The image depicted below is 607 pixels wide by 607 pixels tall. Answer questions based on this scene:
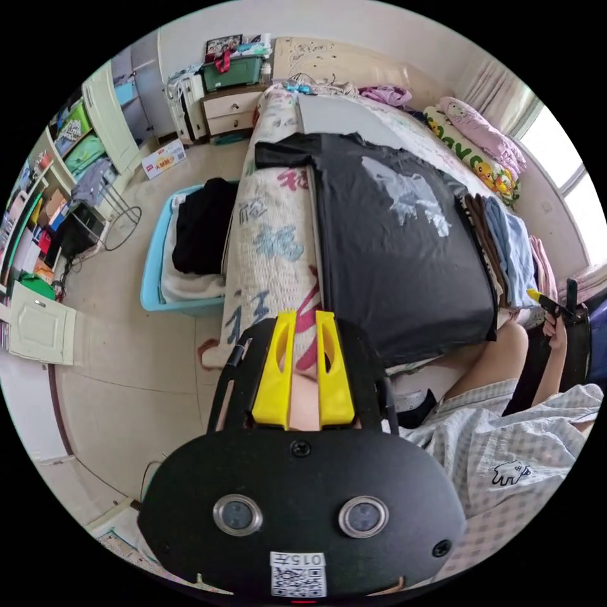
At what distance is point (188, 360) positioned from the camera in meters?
0.641

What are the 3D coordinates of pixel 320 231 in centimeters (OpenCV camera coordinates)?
(2.3, -13.4, 28.8)

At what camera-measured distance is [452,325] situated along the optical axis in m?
0.278

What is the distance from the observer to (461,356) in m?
0.438

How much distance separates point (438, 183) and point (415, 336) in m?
0.551

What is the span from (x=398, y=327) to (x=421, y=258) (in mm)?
155

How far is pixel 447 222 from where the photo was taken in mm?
351

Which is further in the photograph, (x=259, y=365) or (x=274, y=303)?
(x=274, y=303)

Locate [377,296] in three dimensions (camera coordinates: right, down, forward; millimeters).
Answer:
(110, -20, 268)

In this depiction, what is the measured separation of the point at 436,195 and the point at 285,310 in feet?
1.807

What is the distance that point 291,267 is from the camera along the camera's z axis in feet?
0.908

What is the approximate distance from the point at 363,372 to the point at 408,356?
0.233 m

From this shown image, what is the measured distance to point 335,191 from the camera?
31.6 cm

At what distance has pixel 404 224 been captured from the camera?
0.316 meters

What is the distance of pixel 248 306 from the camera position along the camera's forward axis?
25.8 cm

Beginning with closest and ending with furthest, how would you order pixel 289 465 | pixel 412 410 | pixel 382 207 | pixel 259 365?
pixel 289 465
pixel 259 365
pixel 382 207
pixel 412 410

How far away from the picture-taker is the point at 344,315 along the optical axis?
0.837 feet

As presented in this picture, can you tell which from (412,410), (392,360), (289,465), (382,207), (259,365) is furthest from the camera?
(412,410)

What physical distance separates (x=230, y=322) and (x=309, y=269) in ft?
0.499

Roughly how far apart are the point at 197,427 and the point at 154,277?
2.071 feet

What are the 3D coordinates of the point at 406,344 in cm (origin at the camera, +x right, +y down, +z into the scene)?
(16.1, 5.7, 25.9)

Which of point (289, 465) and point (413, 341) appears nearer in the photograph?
point (289, 465)

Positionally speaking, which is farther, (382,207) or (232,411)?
(382,207)
